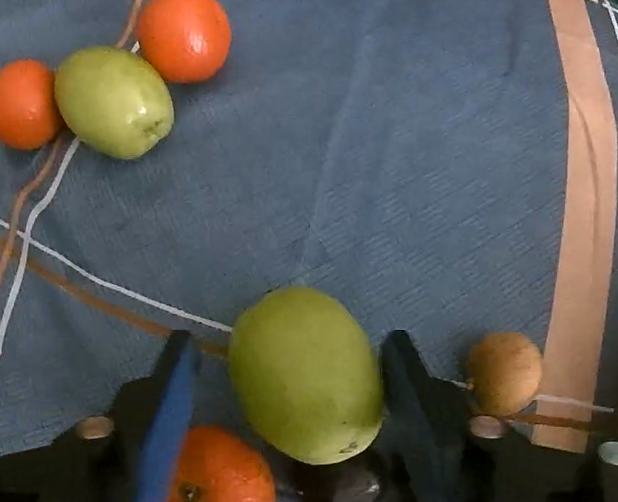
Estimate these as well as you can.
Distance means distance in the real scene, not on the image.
- Distance (pixel (14,399), pixel (38,103)): 11.0 centimeters.
- measured depth of pixel (129,342): 13.9 centimeters.
- pixel (615,407) depth estimate: 13.5 centimeters.
